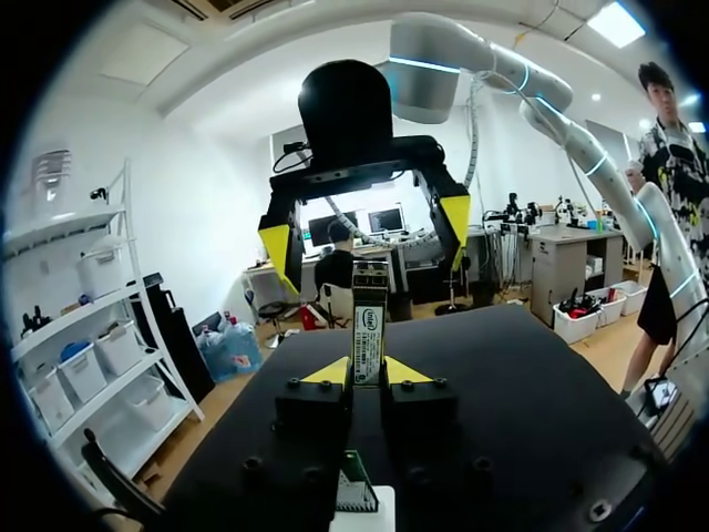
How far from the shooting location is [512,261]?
2328 mm

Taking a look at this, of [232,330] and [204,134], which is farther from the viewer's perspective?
[204,134]

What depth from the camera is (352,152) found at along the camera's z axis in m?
0.154

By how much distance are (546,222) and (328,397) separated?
3.005 metres

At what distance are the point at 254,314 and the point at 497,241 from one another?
305.2 centimetres

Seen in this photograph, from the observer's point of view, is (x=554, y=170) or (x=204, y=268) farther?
(x=554, y=170)

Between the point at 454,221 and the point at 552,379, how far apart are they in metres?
0.357

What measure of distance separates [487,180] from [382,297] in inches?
124.08

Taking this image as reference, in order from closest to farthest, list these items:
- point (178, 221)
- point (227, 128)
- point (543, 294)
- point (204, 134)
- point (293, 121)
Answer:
point (543, 294) < point (178, 221) < point (204, 134) < point (227, 128) < point (293, 121)

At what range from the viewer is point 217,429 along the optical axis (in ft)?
0.912

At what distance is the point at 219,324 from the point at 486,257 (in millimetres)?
2905

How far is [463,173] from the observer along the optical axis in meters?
2.629

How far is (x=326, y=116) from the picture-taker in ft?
0.432

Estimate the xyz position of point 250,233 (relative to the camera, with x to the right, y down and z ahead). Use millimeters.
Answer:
(-1518, -499, 2807)

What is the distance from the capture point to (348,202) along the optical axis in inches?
117.64

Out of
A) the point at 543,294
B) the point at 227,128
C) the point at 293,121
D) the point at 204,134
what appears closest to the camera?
the point at 543,294

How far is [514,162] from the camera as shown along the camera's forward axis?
94.20 inches

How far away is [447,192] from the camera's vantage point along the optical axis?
5.86 inches

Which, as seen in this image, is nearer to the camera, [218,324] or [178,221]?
[178,221]

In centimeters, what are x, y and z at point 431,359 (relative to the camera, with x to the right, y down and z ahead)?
(13.3, 17.9, 43.3)

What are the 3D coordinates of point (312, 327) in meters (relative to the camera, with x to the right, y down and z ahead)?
(-0.557, 0.601, 2.389)

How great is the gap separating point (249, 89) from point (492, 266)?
11.059 ft

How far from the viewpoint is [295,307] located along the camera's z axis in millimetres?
3099
